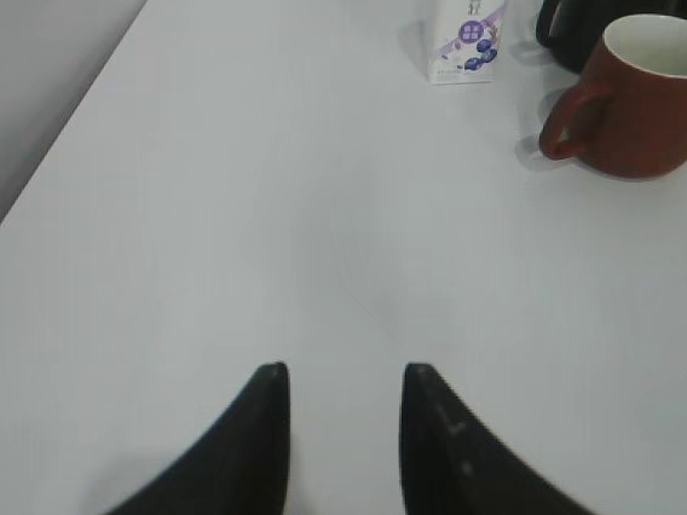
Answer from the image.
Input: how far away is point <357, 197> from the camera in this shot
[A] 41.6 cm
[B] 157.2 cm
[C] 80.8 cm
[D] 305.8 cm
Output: A
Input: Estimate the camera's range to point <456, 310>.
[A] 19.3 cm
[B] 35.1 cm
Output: B
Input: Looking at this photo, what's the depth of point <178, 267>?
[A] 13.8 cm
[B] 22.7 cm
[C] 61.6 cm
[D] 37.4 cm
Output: D
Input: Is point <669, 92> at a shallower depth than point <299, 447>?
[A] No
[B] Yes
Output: A
